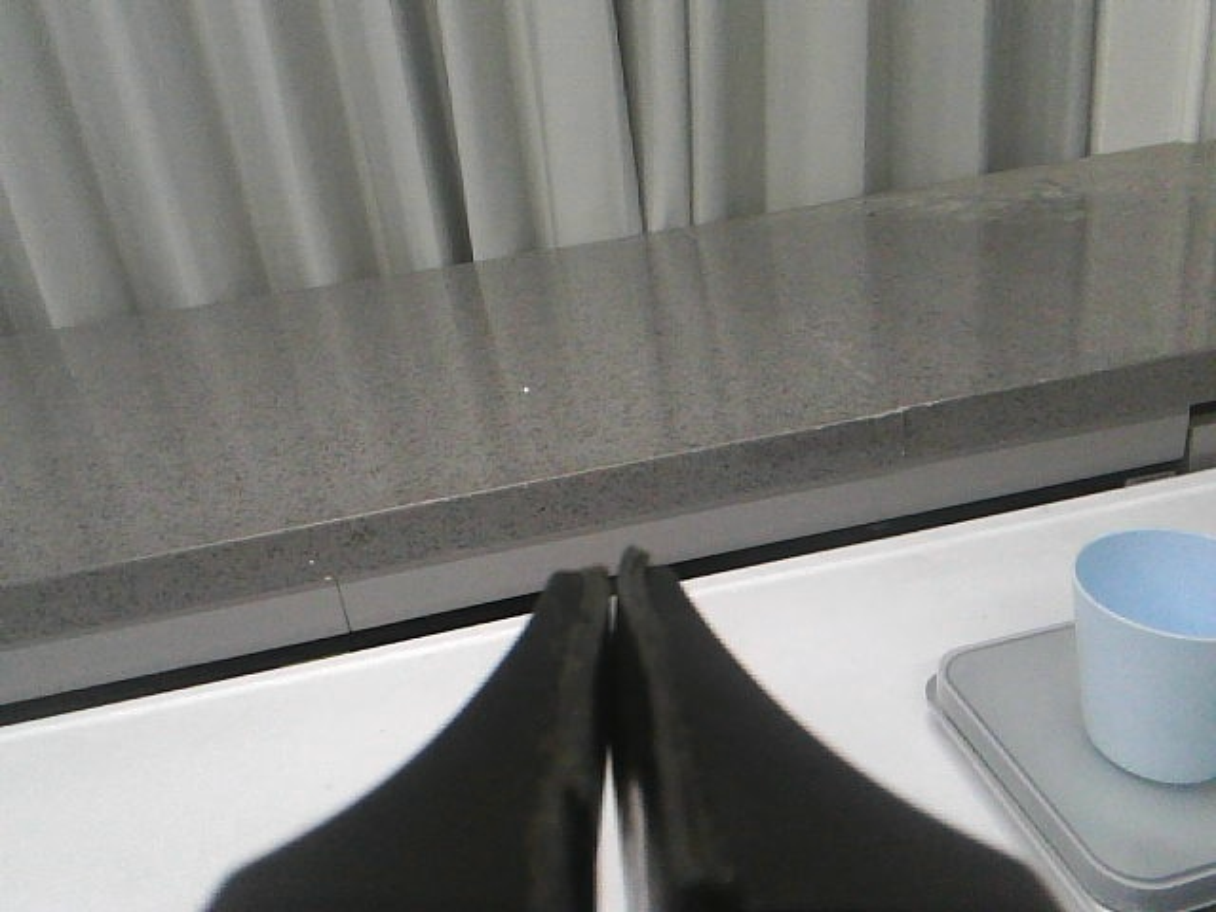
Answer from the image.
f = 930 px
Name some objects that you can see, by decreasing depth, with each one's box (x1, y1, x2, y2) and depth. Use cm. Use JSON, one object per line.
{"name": "gray curtain", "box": [0, 0, 1216, 332], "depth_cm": 103.0}
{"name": "light blue cup", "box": [1074, 530, 1216, 785], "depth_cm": 40.8}
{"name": "gray tray", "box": [929, 625, 1216, 912], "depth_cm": 36.1}

